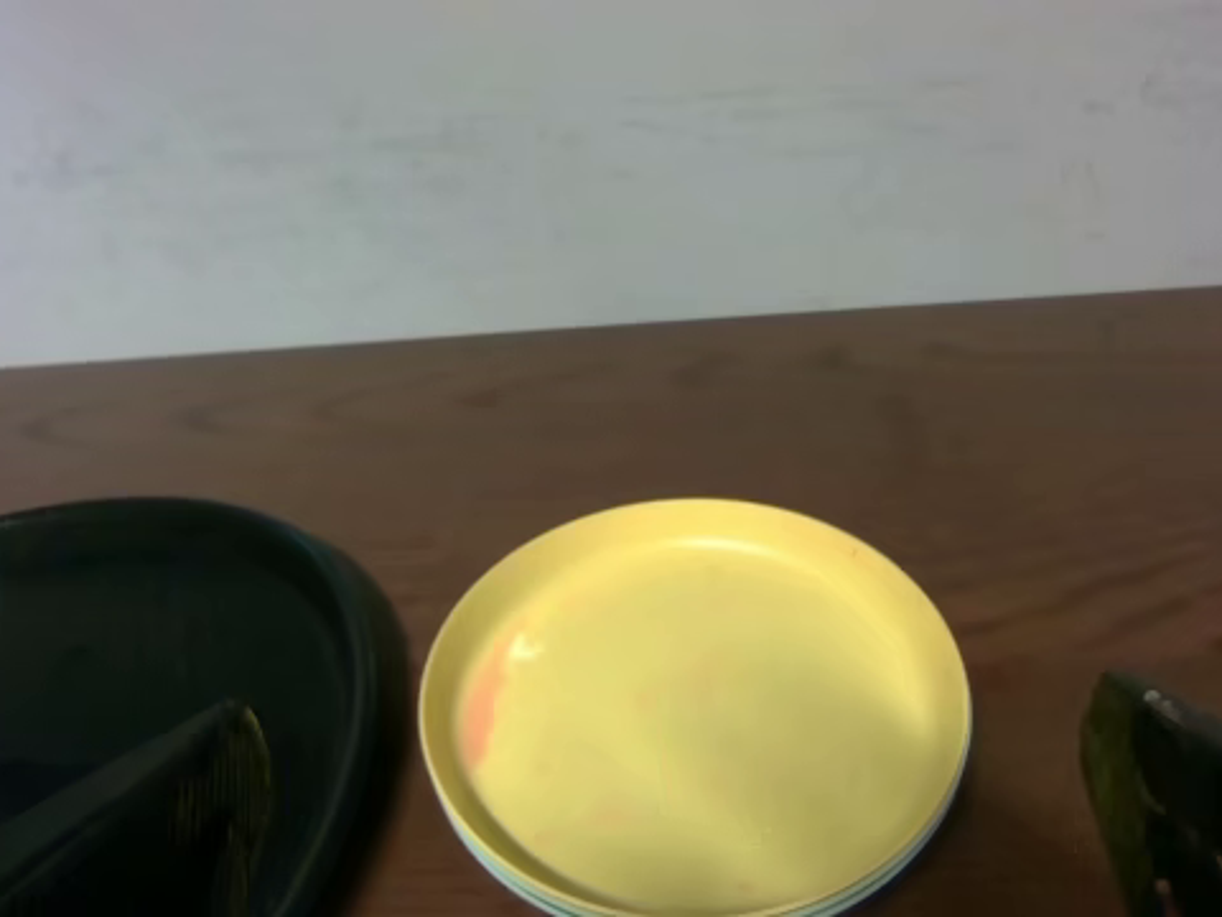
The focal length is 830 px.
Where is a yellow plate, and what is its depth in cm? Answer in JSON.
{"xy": [696, 701], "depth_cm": 29.9}
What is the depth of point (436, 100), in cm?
53.2
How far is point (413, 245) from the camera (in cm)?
58.4
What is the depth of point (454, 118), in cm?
53.8
